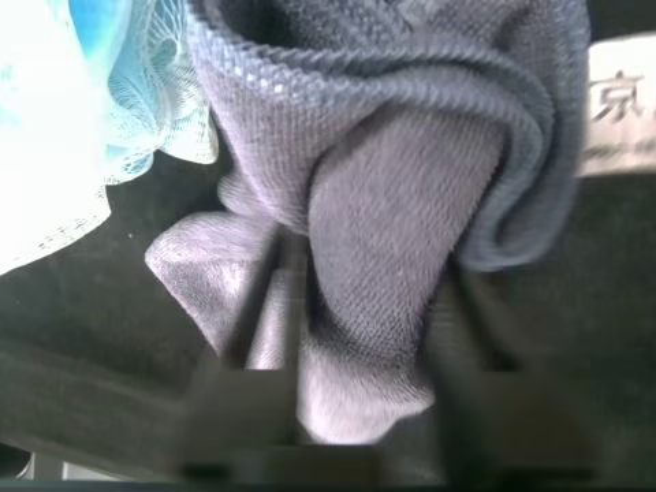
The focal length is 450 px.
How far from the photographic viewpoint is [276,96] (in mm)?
89

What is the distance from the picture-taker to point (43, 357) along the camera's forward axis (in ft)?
0.902

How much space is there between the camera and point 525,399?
7.3 centimetres

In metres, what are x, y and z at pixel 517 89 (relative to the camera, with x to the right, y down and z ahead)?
(0.040, -0.033, 0.093)

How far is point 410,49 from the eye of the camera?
9.0 cm

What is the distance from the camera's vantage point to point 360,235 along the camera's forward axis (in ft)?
0.321

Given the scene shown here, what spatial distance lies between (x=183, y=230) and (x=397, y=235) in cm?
10.6

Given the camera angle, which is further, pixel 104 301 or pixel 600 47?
pixel 104 301

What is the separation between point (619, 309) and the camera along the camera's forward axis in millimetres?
157

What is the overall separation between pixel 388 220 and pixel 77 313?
0.214m

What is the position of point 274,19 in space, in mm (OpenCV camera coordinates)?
(-13, -53, 104)

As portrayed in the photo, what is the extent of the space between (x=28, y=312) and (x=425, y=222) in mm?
254

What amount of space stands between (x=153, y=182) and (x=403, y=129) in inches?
4.88

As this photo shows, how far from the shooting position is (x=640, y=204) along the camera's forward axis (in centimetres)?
13.5

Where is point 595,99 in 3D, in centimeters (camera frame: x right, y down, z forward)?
(7.4, -4.1, 12.3)

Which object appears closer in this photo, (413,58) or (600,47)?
(413,58)

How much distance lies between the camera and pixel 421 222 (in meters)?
0.095

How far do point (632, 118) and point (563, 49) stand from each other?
0.042 metres

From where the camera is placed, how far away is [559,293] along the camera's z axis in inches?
6.27

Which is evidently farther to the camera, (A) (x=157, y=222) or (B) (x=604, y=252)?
(A) (x=157, y=222)

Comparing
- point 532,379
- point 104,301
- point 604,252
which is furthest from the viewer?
point 104,301

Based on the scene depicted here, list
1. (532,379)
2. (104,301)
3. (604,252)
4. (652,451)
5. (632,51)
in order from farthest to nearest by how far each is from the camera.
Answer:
(104,301), (652,451), (604,252), (632,51), (532,379)

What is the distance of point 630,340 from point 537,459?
0.419 feet
